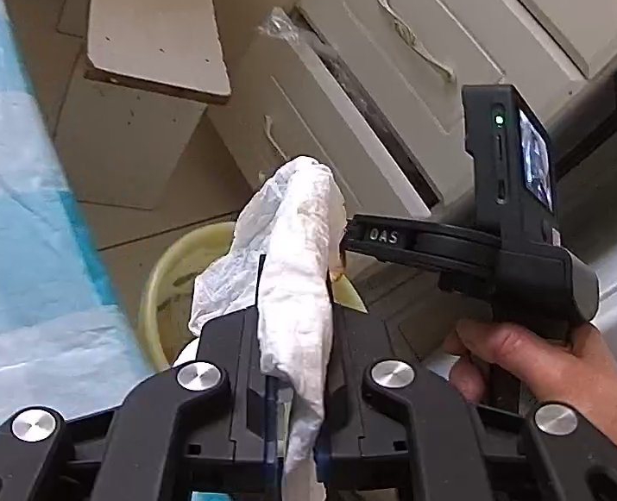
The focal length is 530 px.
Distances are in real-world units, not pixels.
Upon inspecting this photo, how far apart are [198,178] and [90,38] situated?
1.156 feet

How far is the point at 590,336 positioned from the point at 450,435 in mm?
206

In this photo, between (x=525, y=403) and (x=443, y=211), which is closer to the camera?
(x=525, y=403)

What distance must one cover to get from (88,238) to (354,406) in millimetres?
170

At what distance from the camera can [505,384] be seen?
0.24m

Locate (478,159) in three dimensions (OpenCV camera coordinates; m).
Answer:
(0.083, -0.042, 0.246)

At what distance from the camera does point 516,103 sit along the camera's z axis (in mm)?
241

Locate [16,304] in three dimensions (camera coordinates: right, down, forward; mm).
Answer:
(-109, 25, 181)

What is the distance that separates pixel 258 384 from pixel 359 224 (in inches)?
7.29

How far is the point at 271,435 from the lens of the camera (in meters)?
0.07

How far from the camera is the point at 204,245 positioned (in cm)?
48.3

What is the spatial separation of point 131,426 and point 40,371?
129mm

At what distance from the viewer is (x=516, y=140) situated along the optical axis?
0.23 m

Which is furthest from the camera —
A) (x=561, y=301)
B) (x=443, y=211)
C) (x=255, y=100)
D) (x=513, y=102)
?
(x=255, y=100)

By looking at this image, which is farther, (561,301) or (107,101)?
(107,101)

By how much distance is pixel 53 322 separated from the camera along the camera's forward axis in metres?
0.19

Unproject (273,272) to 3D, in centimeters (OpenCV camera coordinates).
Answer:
(-0.6, 0.4, 9.4)

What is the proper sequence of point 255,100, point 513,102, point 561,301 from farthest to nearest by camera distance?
point 255,100 → point 513,102 → point 561,301

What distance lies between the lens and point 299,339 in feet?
0.27

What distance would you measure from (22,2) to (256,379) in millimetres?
961

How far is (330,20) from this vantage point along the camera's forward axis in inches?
24.31

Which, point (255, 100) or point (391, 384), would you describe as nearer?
point (391, 384)

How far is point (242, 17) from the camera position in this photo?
721 mm
